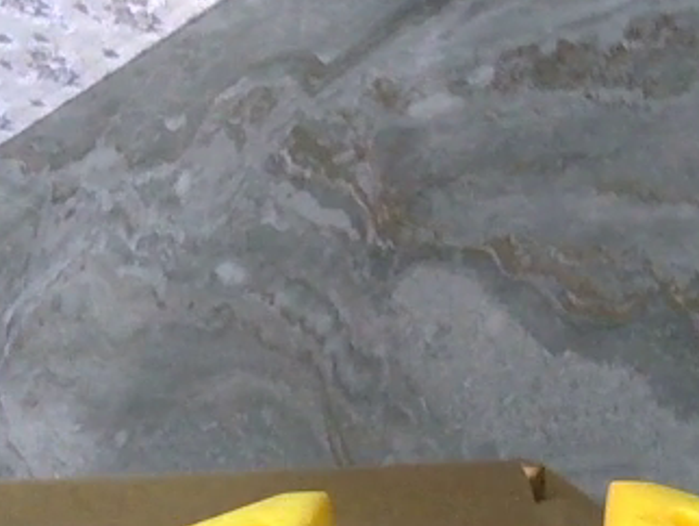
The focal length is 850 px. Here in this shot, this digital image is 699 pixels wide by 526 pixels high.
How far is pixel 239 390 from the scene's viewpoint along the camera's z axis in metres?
0.455

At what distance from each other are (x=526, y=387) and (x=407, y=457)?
0.204 ft

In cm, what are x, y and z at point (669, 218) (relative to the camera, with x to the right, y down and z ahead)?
(12.2, -1.7, 30.9)

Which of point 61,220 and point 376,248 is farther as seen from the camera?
point 61,220

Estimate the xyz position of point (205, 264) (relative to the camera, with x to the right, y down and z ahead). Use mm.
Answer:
(-85, 0, 526)

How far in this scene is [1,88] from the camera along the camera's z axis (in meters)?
0.798

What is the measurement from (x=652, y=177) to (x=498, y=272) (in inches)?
3.04

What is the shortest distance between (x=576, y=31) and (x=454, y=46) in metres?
0.078

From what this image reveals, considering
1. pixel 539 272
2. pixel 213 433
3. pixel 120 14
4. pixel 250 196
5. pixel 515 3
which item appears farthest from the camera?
pixel 120 14

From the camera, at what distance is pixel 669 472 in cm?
27.4

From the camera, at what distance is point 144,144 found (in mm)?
656

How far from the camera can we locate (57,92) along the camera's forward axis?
0.796 m

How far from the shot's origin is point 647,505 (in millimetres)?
83

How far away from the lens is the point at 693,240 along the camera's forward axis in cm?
29.9

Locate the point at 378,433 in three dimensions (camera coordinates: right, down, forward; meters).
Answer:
(0.014, 0.073, 0.374)

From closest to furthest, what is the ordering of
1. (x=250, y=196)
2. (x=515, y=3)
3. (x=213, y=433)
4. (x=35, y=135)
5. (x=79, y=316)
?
1. (x=515, y=3)
2. (x=213, y=433)
3. (x=250, y=196)
4. (x=79, y=316)
5. (x=35, y=135)

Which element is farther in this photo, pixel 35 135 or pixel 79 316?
pixel 35 135

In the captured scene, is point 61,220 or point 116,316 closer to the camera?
point 116,316

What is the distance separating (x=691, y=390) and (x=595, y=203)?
9.0 centimetres

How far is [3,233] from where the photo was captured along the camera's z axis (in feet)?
2.551

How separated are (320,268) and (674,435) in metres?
0.216

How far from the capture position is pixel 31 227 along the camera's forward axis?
2.422 ft

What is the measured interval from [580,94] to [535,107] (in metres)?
0.024
